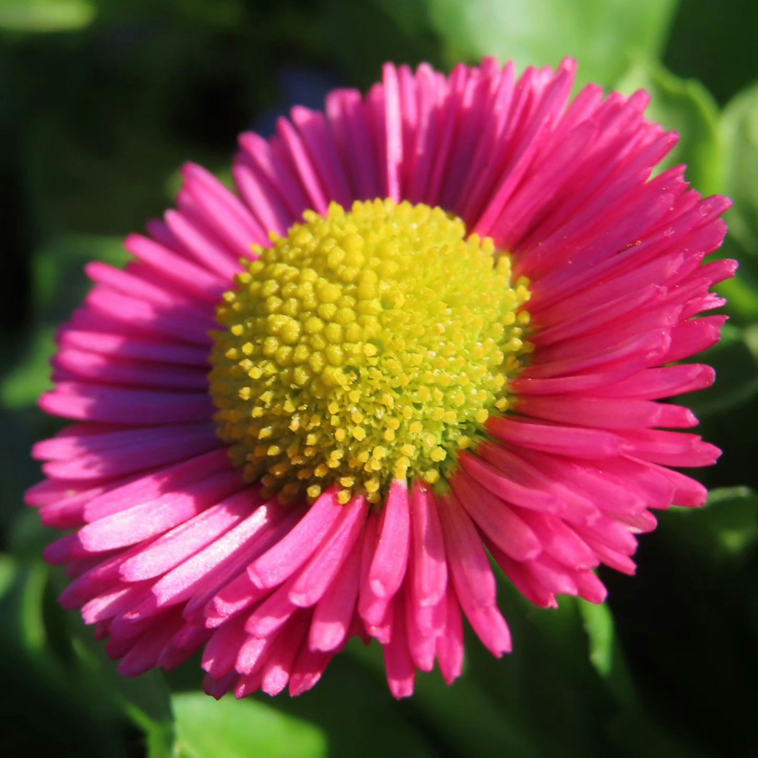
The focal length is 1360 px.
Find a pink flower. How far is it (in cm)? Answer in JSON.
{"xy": [383, 378], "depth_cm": 6.1}
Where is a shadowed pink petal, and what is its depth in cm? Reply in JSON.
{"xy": [473, 577], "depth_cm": 5.4}
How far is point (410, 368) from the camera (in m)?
0.062
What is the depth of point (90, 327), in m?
0.072
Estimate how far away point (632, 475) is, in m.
0.054
